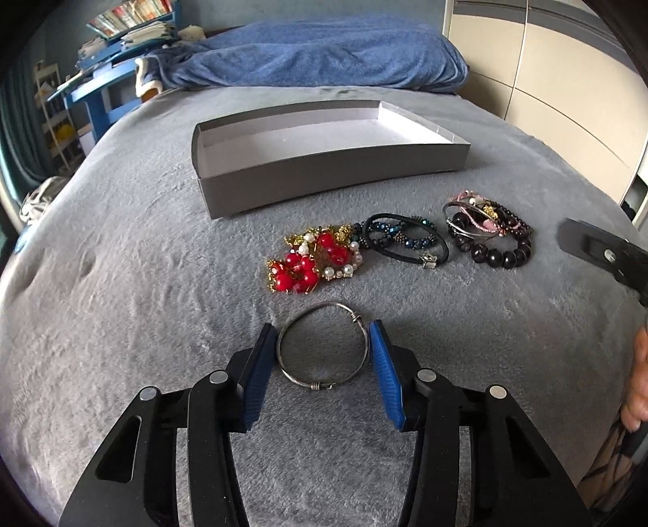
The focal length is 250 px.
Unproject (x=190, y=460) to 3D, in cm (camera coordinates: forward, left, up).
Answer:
(3.8, 3.1, -4.4)

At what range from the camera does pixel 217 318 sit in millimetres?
124

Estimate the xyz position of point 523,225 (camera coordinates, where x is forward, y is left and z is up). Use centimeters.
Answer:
(19.1, -20.2, 4.3)

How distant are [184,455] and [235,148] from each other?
303 mm

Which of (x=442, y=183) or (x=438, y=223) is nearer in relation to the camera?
(x=438, y=223)

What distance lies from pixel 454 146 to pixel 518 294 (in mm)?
175

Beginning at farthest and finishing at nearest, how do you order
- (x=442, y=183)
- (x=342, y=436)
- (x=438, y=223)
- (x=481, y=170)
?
(x=481, y=170), (x=442, y=183), (x=438, y=223), (x=342, y=436)

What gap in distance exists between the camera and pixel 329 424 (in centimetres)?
9.1

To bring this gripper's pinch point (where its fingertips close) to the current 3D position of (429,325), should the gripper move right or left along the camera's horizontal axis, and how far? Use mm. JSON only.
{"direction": "right", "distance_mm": 57}

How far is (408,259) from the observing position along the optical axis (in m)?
0.151

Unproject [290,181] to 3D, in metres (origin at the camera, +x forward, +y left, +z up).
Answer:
(0.178, 0.025, 0.065)

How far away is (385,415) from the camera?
0.093 meters

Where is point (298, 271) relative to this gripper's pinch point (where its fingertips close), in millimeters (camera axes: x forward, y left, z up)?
(7, 14, 33)

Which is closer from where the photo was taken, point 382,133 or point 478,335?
point 478,335

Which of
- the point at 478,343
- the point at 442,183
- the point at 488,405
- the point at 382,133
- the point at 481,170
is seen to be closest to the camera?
the point at 488,405

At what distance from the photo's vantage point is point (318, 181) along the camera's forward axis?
0.189 meters

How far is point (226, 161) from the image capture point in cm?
24.5

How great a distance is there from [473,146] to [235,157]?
0.382 meters

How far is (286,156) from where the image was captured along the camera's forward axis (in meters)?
0.250

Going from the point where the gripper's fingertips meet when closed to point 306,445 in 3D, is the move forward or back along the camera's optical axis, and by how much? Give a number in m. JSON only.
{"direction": "back", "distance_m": 0.047}

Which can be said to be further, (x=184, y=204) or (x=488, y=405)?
(x=184, y=204)

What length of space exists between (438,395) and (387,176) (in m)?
0.201

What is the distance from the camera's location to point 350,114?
34.1cm

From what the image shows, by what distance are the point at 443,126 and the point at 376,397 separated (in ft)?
1.673

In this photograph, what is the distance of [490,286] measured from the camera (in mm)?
142

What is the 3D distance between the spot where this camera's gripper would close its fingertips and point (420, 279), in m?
0.067

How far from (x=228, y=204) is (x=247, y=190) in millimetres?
17
